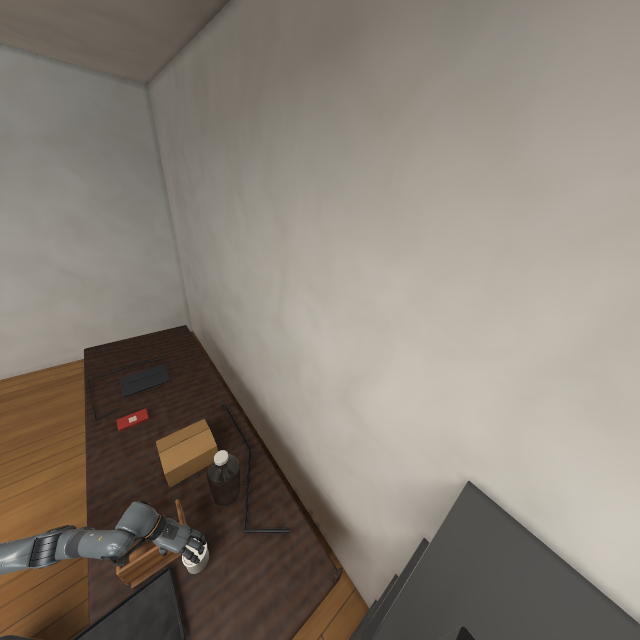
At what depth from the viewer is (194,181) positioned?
2005 mm

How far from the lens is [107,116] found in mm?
2287

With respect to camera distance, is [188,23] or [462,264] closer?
[462,264]

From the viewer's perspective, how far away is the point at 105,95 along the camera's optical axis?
2225mm

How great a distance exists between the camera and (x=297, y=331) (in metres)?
1.32

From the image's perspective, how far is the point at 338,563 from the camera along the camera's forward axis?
5.382ft

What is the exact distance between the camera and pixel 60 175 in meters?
2.26

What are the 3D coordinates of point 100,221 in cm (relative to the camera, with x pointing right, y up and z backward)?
(-236.9, 106.3, -257.4)

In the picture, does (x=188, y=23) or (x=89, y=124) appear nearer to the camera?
(x=188, y=23)

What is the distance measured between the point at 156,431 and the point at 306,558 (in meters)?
1.14

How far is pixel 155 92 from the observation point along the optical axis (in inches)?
87.54

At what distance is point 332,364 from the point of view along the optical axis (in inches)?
45.08

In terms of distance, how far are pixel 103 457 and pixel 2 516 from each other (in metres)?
1.18

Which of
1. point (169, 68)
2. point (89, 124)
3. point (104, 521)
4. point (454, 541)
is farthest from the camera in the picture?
point (89, 124)

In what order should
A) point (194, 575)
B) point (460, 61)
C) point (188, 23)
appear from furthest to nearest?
point (188, 23), point (194, 575), point (460, 61)

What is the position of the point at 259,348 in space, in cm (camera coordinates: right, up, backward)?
(-46.0, -21.6, -181.2)

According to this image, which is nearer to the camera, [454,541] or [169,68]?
[454,541]

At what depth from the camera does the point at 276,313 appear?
4.783ft

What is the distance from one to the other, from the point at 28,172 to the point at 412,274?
3.44 meters

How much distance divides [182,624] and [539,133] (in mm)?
1791

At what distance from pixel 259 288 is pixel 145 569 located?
1366mm

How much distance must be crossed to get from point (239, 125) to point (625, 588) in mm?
2078

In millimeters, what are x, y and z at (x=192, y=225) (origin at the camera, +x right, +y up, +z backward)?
(-1266, 939, -2369)
